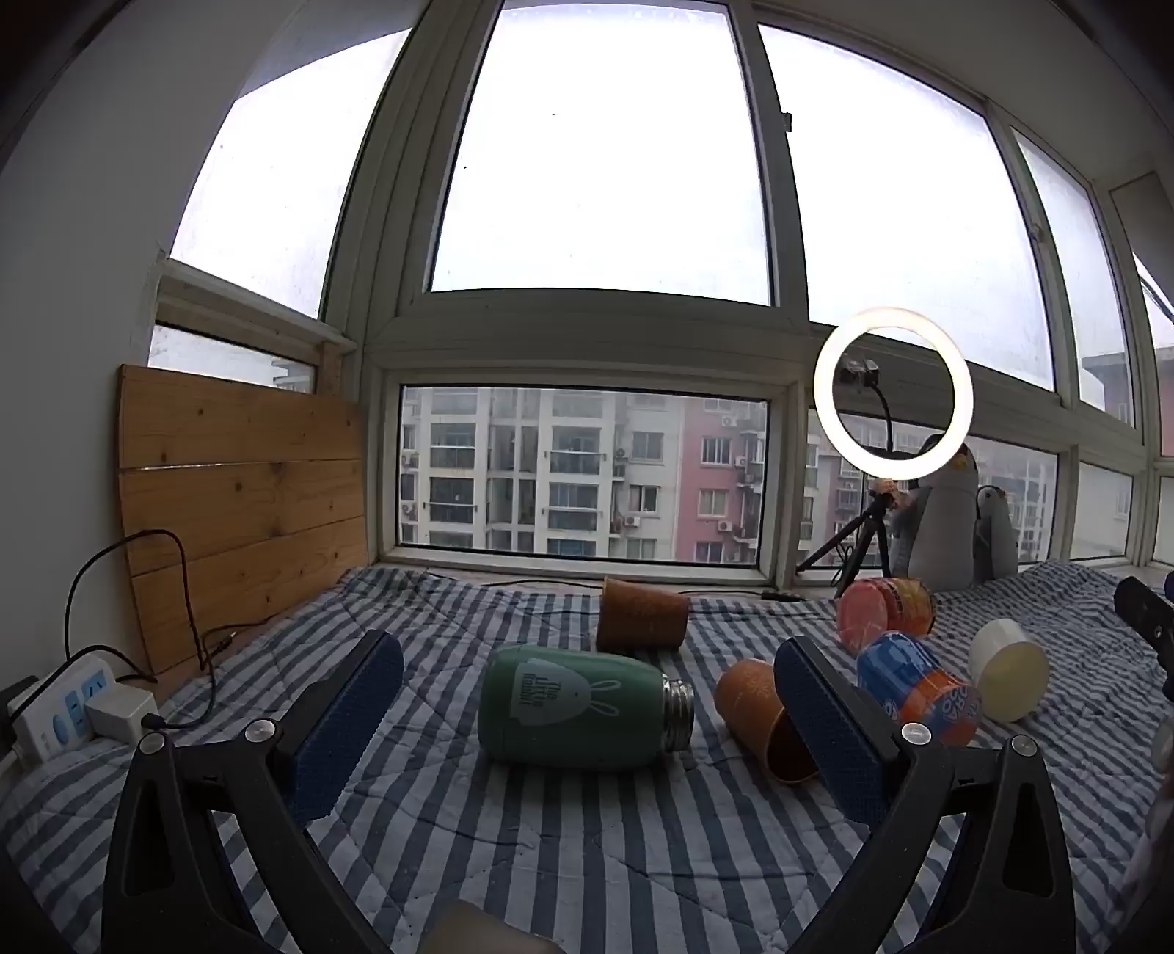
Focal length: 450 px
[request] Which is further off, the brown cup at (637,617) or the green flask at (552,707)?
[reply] brown cup
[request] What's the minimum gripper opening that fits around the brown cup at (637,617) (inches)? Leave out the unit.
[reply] 2.4
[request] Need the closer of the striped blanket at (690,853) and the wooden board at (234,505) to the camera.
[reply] striped blanket
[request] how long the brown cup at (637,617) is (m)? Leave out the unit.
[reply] 0.085
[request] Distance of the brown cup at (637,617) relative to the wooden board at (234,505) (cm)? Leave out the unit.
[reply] 43.9
